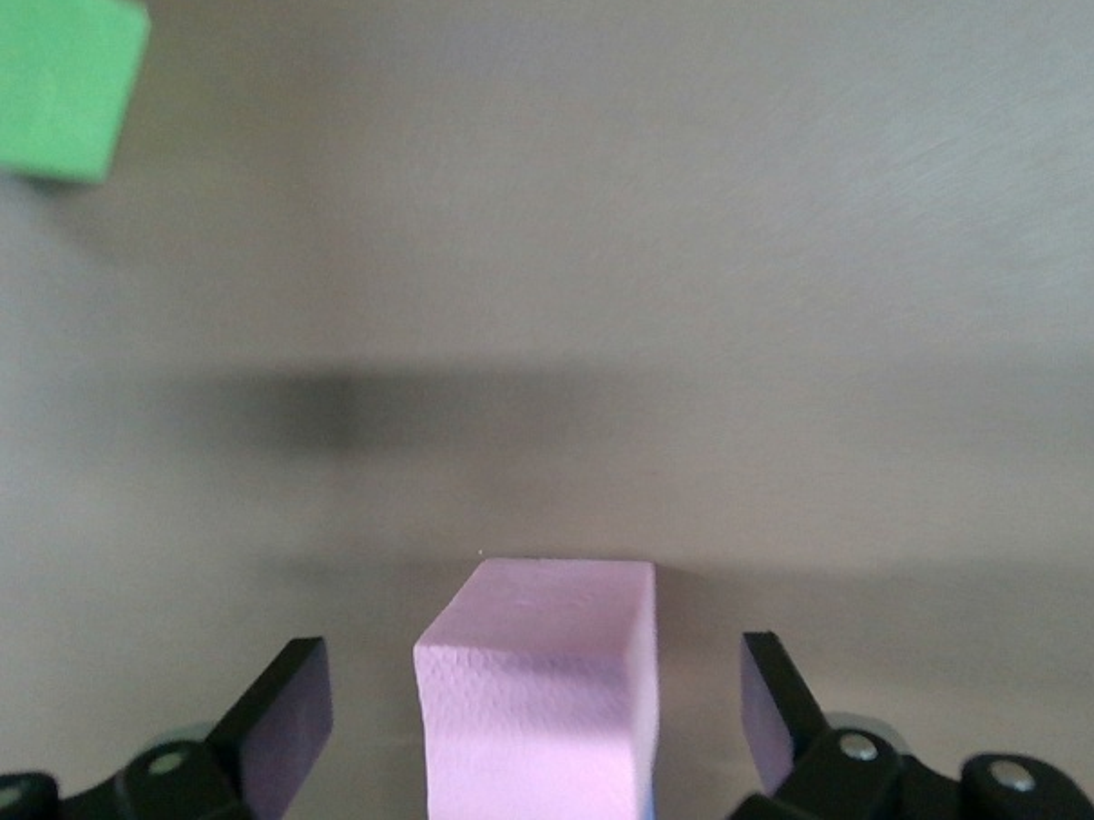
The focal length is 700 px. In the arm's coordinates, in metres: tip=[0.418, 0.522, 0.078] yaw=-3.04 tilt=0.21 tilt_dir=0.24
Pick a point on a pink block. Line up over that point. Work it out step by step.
Pink block: at (537, 661)
Going straight down, the gripper lands at: (598, 527)
Error right in the image ≈ -0.002 m
Error up in the image ≈ -0.010 m
Image right, in the arm's axes = (cos(yaw), sin(yaw)) = (cos(-3.04), sin(-3.04)) = (-0.995, -0.101)
Image up, in the arm's axes = (-sin(yaw), cos(yaw)) = (0.101, -0.995)
Move = error right × image right + error up × image up = -0.002 × (-0.995, -0.101) + (-0.010) × (0.101, -0.995) = (0.001, 0.010) m
Target = tip + move = (0.418, 0.522) + (0.001, 0.010) = (0.419, 0.532) m
Distance to move = √(0.001² + 0.010²) = 0.010 m
Lined up already (within 0.02 m)? 0.010 < 0.02, so yes
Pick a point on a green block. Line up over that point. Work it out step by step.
Green block: at (75, 37)
Going straight down, the gripper lands at: (598, 527)
Error right in the image ≈ -0.169 m
Error up in the image ≈ 0.167 m
Image right, in the arm's axes = (cos(yaw), sin(yaw)) = (cos(-3.04), sin(-3.04)) = (-0.995, -0.101)
Image up, in the arm's axes = (-sin(yaw), cos(yaw)) = (0.101, -0.995)
Move = error right × image right + error up × image up = -0.169 × (-0.995, -0.101) + 0.167 × (0.101, -0.995) = (0.185, -0.149) m
Target = tip + move = (0.418, 0.522) + (0.185, -0.149) = (0.603, 0.373) m
Distance to move = √(0.185² + (-0.149)²) = 0.238 m
Lined up already (within 0.02 m)? 0.238 ≥ 0.02, so no
